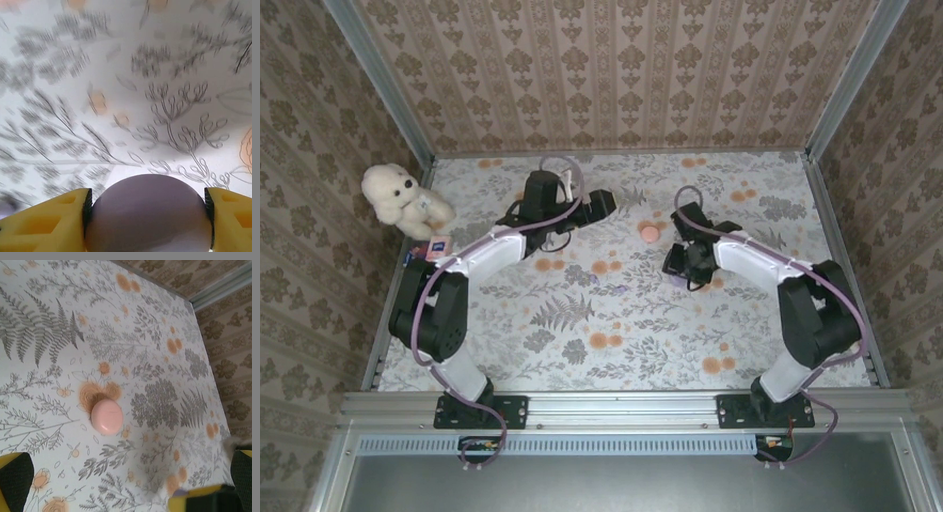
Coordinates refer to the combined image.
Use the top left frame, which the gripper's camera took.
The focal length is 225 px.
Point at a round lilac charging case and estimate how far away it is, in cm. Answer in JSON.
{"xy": [148, 217], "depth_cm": 7.3}
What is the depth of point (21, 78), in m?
0.149
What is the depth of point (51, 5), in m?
0.132
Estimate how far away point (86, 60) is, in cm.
13.5
